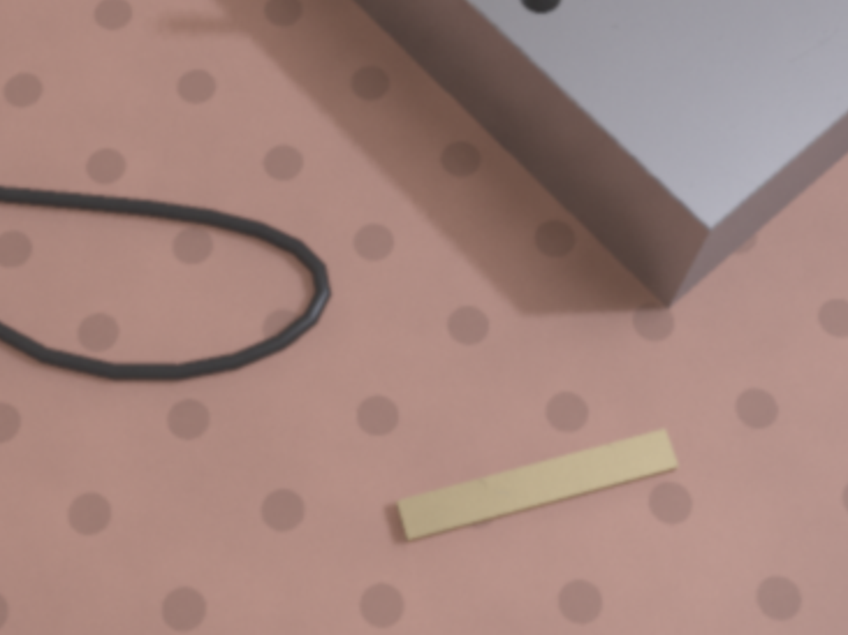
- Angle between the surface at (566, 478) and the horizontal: 0°
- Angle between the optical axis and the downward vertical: 21°
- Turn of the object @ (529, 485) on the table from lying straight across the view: 16°
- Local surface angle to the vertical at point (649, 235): 0°
